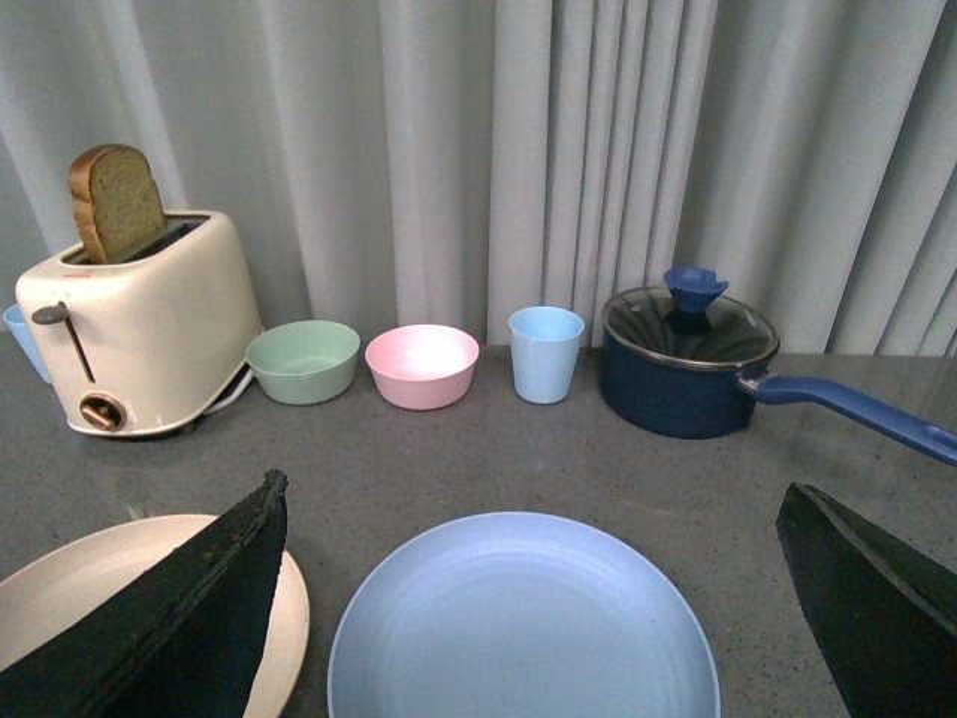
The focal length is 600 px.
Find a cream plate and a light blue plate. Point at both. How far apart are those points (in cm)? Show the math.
Cream plate: pixel (60, 591), depth ≈ 39.0 cm
Light blue plate: pixel (524, 620), depth ≈ 39.0 cm
Offset across the image ≈ 30.7 cm
Depth offset = 39.0 − 39.0 = 0.0 cm
Total distance = √(offset across the image² + depth offset²) = √(30.7² + 0.0²) = 30.7 cm
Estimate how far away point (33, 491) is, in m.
0.497
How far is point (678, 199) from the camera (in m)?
0.626
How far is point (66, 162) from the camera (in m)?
0.628
